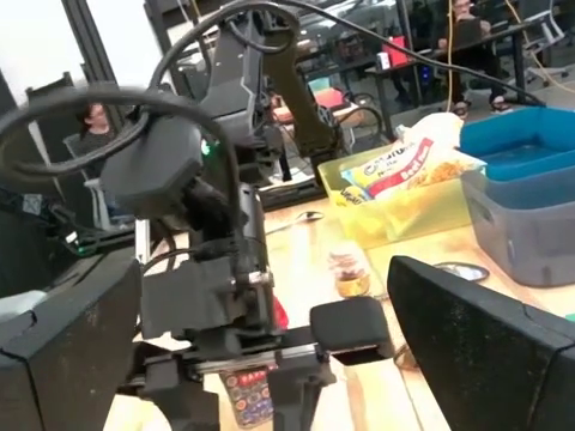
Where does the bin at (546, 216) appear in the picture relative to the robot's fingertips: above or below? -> above
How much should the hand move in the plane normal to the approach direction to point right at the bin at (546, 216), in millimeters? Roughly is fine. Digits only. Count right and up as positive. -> [252, -61]
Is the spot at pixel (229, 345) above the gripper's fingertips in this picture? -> no
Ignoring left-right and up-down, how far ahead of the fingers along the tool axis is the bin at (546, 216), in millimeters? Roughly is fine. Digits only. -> 211
